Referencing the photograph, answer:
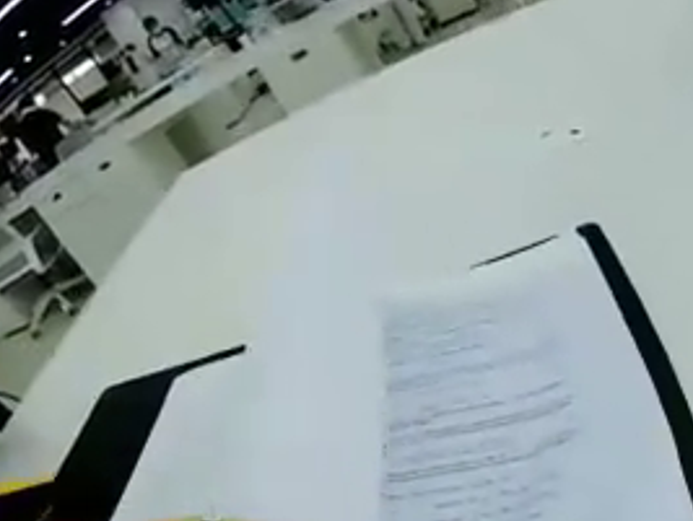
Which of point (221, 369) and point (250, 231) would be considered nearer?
point (221, 369)

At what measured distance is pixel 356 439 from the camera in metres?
0.31

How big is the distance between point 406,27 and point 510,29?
387.9cm

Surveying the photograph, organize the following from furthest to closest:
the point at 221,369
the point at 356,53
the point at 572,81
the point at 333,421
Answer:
the point at 356,53
the point at 572,81
the point at 221,369
the point at 333,421

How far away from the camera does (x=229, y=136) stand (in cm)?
369.3

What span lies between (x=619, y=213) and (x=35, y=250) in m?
3.15

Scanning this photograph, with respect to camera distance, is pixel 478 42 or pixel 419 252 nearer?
pixel 419 252

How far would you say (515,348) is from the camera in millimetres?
312

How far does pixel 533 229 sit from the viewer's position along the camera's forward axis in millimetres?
411

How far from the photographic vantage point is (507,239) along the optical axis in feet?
1.36

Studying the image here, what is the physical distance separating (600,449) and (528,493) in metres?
0.04

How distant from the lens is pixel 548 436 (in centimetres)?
25.2

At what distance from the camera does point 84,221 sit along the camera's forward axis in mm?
2635

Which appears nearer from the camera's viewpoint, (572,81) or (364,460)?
(364,460)

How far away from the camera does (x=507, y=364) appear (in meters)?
0.31

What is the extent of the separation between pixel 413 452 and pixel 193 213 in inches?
27.05

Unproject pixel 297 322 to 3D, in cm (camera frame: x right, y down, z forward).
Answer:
(-4.1, 5.2, 46.1)

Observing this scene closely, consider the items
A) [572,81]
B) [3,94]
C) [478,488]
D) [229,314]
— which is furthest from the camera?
[3,94]

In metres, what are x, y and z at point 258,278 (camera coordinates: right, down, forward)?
(-0.092, 0.019, 0.569)

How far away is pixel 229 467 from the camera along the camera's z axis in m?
0.34

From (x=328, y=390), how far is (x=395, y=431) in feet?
0.23

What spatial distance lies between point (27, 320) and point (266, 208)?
10.035 feet

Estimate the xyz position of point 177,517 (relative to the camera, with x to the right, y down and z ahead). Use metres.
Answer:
(-0.103, 0.169, 0.319)
